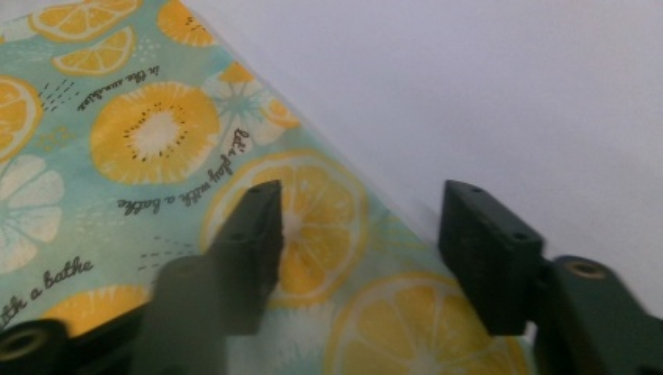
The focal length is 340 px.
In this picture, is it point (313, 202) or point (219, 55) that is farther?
point (219, 55)

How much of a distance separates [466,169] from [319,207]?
5.4 centimetres

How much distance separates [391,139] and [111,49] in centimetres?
12.2

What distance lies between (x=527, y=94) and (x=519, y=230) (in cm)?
8.9

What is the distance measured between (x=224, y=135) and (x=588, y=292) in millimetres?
111

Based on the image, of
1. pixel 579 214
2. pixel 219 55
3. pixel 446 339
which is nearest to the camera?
pixel 446 339

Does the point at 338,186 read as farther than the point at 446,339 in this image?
Yes

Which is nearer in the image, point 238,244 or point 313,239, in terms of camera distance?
point 238,244

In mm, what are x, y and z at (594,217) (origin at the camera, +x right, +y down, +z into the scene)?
(85, 10, 108)

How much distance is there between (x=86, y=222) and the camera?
0.108 meters

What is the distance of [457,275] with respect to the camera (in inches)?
3.25

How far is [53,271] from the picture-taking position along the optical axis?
10.1 centimetres

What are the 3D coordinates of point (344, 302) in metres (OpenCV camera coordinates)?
(0.004, 0.032, 0.095)

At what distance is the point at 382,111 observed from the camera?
13.3 cm

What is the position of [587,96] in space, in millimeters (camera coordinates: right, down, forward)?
(101, -36, 132)

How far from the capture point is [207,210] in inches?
4.29

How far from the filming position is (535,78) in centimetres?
13.7

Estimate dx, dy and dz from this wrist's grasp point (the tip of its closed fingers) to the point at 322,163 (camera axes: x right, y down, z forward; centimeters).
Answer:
(-1.2, -1.5, 0.4)

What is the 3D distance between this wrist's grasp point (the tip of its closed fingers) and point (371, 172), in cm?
1.4

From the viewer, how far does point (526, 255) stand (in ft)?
0.211

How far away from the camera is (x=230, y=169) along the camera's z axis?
0.381ft

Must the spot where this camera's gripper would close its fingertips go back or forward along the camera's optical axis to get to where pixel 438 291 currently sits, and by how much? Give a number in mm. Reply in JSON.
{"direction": "back", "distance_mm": 26}

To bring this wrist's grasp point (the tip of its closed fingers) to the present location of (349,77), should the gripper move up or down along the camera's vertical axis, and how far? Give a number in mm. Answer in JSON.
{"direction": "up", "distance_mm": 52}

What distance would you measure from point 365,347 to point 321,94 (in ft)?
0.307

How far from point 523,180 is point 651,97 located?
70 millimetres

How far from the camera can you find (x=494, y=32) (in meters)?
0.153

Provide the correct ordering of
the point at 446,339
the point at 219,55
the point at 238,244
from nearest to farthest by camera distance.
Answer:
the point at 238,244
the point at 446,339
the point at 219,55
